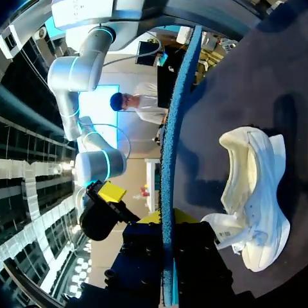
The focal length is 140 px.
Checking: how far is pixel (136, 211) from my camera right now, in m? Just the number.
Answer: 2.279
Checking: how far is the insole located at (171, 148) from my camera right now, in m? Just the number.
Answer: 0.063
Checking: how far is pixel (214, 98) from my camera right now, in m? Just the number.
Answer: 0.384
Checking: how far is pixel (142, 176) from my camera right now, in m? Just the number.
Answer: 2.347
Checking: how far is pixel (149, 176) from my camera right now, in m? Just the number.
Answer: 1.940
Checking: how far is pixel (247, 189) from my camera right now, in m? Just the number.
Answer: 0.204
